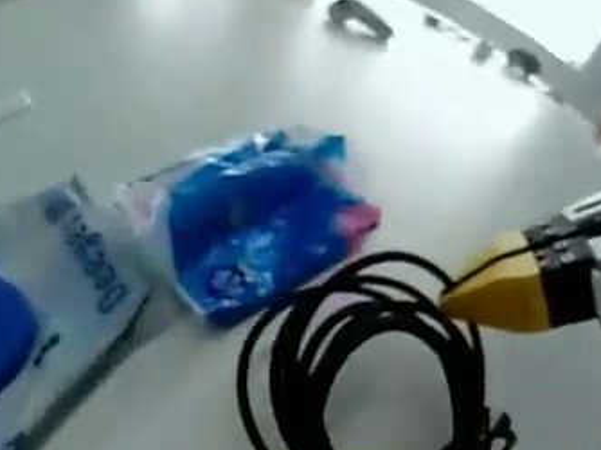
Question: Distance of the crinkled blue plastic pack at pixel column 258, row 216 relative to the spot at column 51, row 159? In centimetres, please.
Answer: ~15.2cm

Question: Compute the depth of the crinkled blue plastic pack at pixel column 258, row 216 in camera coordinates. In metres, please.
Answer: ~0.207m

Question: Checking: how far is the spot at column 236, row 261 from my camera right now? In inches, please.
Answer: ~7.2in

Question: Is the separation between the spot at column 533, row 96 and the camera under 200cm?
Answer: yes

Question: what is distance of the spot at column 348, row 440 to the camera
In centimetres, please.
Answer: ~14.6cm

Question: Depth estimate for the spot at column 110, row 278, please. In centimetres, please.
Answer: ~15.0cm

